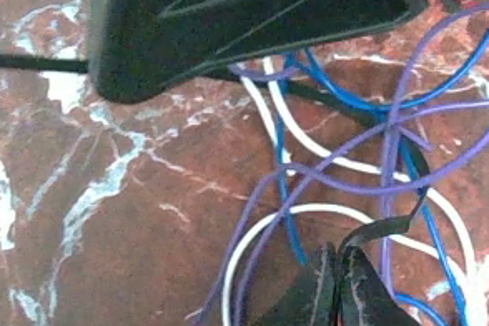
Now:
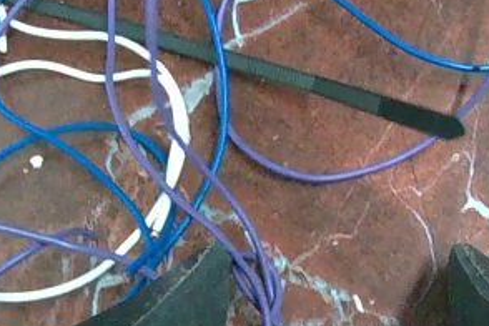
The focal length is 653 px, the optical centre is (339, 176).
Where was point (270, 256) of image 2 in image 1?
out of view
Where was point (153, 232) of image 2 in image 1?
out of view
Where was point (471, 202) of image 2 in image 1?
out of view
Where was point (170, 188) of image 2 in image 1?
out of view
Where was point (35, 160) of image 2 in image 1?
hidden
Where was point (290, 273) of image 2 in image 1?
out of view
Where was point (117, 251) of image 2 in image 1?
out of view
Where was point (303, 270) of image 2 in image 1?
out of view
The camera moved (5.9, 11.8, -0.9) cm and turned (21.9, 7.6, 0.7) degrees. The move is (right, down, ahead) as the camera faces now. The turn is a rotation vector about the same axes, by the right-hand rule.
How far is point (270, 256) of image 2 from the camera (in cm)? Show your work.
Match in image 1: out of view, so can't triangulate
Estimated depth ≈ 15.6 cm
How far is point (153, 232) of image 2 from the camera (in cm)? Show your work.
Match in image 1: out of view, so can't triangulate
Estimated depth ≈ 16.0 cm
